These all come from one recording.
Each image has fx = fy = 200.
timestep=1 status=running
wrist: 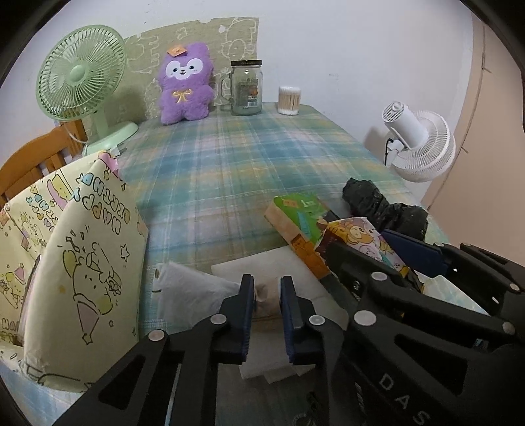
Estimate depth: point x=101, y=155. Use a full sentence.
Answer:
Point x=101, y=155 lies at roughly 10.1 cm from the camera.
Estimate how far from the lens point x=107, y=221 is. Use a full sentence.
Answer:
Along the camera's viewing axis, point x=107, y=221 is 10.3 cm out.
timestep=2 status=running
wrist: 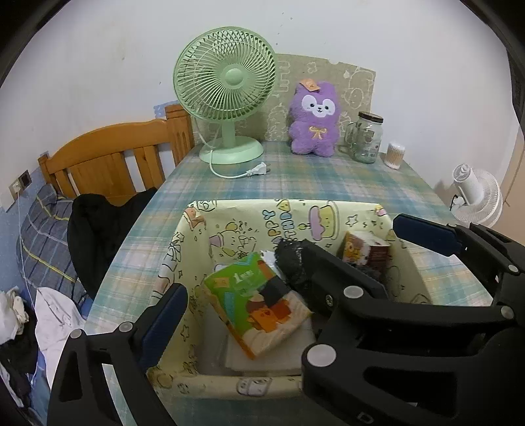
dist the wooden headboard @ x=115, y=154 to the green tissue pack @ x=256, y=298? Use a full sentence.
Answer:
The distance separating the wooden headboard @ x=115, y=154 and the green tissue pack @ x=256, y=298 is roughly 77.7 cm.
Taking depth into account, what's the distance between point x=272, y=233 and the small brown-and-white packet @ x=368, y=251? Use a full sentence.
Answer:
The real-world distance between point x=272, y=233 and the small brown-and-white packet @ x=368, y=251 is approximately 9.3 cm.
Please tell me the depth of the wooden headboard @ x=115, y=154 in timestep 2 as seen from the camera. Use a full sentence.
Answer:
The wooden headboard @ x=115, y=154 in timestep 2 has a depth from the camera of 57.0 cm.
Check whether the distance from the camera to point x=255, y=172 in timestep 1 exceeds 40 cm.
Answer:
nope
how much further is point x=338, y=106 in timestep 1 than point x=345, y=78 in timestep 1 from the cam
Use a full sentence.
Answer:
The range offset of point x=338, y=106 in timestep 1 beyond point x=345, y=78 in timestep 1 is 7.7 cm.
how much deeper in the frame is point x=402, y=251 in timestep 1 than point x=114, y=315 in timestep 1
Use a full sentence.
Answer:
Seen from the camera, point x=402, y=251 in timestep 1 lies further off than point x=114, y=315 in timestep 1 by about 2.3 cm.
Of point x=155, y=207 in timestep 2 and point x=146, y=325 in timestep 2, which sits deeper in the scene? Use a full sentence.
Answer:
In terms of distance to the camera, between point x=155, y=207 in timestep 2 and point x=146, y=325 in timestep 2 the larger belongs to point x=155, y=207 in timestep 2.
